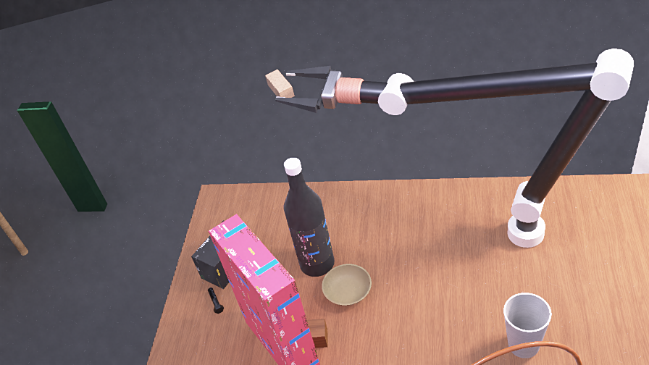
Compare the spot at pixel column 185, row 187 with the spot at pixel column 604, row 65: which one is closer to the camera?
a: the spot at pixel column 604, row 65
b: the spot at pixel column 185, row 187
Answer: a
i need the depth for the bottle @ column 307, row 224
a: 136 cm
b: 207 cm
Answer: a
the spot at pixel column 293, row 208 vs the box @ column 264, row 294, which is further away
a: the box @ column 264, row 294
b: the spot at pixel column 293, row 208
Answer: b
The spot at pixel column 594, row 73 is how far from the cup @ column 526, row 318?
a: 46 cm
b: 30 cm
Answer: a
How far is the cup @ column 526, row 318 from where the picture was taken?
a: 72 cm
b: 129 cm
Answer: b
Determine whether the spot at pixel column 337, row 172 is positioned farther from the camera than the bolt @ column 215, row 301.
a: Yes
b: No
Answer: a
How far into the scene is the spot at pixel column 319, row 263, counting from the camera?
a: 227 cm
b: 356 cm
c: 145 cm
Answer: c
